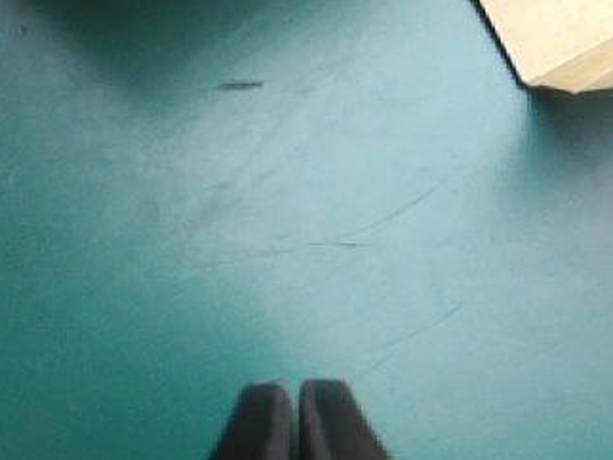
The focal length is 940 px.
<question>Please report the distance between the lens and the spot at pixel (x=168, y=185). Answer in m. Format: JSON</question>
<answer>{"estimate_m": 0.197}</answer>
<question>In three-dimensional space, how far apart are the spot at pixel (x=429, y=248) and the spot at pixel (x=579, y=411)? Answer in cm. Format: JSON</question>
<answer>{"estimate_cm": 4.7}</answer>
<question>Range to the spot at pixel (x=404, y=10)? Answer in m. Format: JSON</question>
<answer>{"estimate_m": 0.209}</answer>
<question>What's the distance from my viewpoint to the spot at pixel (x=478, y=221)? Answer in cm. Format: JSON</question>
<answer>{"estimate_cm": 20.5}</answer>
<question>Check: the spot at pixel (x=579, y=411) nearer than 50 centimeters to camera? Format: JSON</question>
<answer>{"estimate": true}</answer>
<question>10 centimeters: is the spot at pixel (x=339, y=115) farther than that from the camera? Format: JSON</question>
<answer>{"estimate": true}</answer>
